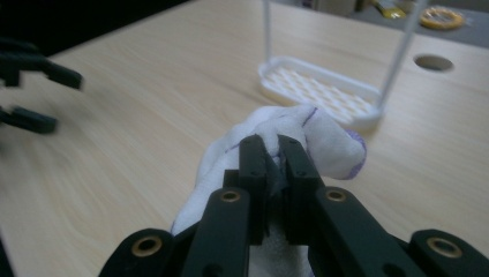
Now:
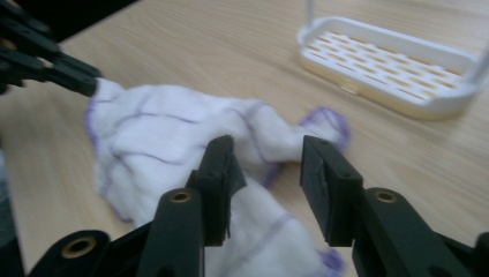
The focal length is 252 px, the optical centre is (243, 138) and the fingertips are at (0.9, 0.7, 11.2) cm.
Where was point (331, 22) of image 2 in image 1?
[284, 61]
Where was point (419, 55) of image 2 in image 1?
[345, 89]
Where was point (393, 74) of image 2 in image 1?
[328, 101]
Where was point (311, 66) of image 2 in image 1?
[270, 94]
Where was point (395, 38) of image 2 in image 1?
[329, 75]
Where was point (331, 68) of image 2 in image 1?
[285, 96]
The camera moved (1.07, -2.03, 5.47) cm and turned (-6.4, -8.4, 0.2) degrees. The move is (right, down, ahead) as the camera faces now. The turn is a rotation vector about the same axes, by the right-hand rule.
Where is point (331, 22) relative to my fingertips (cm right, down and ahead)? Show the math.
Same point in image 1: (284, 61)
Lens distortion: small
With the camera's turn undone = (284, 61) rotated by (6.4, 8.4, -0.2) degrees = (326, 25)
Parallax in x = 326 - 331 = -5 px, too small to triangulate
Estimated depth ≈ 27.6 cm
Right of the camera = (x - centre x) * depth / focal length = (331 - 243) * 27.6 / 252 = 9.6 cm
Down from the camera = (y - centre y) * depth / focal length = (22 - 138) * 27.6 / 252 = -12.7 cm
From the fingertips = (right, down, depth) - fingertips = (9.6, -12.7, 27.6) - (0.9, 0.7, 11.2) = (8.7, -13.4, 16.4) cm
Between the fingers? no
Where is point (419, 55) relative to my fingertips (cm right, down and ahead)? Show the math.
Same point in image 1: (345, 89)
Lens distortion: small, but the point shifts too little to triangulate reliably
Estimated depth ≈ 22.8 cm
Right of the camera ≈ 16.1 cm
Down from the camera ≈ -7.6 cm
From the fingertips = (right, down, depth) - fingertips = (16.1, -7.6, 22.8) - (0.9, 0.7, 11.2) = (15.2, -8.3, 11.6) cm
Between the fingers? no
